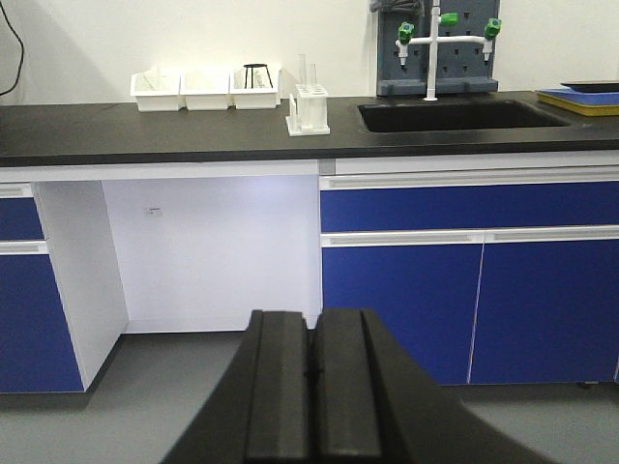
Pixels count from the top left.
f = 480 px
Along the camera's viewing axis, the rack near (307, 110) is 4 feet out.
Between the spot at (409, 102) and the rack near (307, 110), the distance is 2 feet.
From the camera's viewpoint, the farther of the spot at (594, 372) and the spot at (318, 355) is the spot at (594, 372).
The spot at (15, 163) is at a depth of 4 feet.
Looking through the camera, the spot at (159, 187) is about 5 feet away.
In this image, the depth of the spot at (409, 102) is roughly 5 feet.
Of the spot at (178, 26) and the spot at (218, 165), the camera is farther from the spot at (178, 26).
